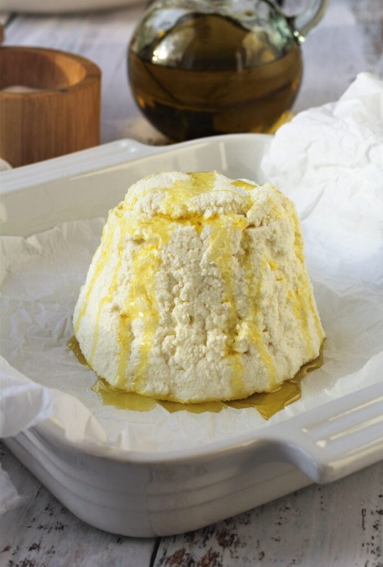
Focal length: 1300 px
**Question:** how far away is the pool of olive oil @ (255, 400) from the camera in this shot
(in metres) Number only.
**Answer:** 0.593

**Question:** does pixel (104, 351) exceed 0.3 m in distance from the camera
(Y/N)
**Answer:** Y

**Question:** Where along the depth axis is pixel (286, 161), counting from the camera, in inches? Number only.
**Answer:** 28.7

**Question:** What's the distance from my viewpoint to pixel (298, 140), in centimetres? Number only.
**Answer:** 72.5

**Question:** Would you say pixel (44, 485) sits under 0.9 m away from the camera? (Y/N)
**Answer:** Y

